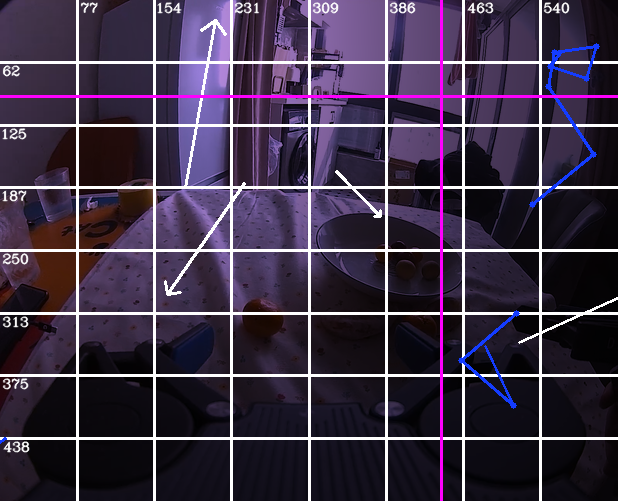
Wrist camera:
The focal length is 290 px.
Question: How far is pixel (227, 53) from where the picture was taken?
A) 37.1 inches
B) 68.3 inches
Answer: A) 37.1 inches

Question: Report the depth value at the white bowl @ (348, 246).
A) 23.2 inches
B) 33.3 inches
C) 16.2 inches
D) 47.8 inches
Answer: C) 16.2 inches

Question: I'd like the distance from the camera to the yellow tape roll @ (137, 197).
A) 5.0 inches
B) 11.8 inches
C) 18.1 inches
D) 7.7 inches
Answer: C) 18.1 inches

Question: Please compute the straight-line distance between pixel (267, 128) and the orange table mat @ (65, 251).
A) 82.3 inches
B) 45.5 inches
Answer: B) 45.5 inches

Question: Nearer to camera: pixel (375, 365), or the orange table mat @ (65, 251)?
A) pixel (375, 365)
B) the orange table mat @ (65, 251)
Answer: A) pixel (375, 365)

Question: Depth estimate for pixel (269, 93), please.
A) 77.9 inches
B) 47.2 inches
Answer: B) 47.2 inches

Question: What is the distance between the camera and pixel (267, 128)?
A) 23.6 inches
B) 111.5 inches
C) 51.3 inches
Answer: C) 51.3 inches

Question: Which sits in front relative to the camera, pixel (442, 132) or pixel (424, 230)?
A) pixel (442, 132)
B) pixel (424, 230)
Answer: B) pixel (424, 230)

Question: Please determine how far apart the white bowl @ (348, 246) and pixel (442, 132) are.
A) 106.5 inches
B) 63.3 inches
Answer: A) 106.5 inches

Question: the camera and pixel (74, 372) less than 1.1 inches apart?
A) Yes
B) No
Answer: B) No

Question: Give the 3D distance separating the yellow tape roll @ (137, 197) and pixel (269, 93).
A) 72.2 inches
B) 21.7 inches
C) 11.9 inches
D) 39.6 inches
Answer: D) 39.6 inches

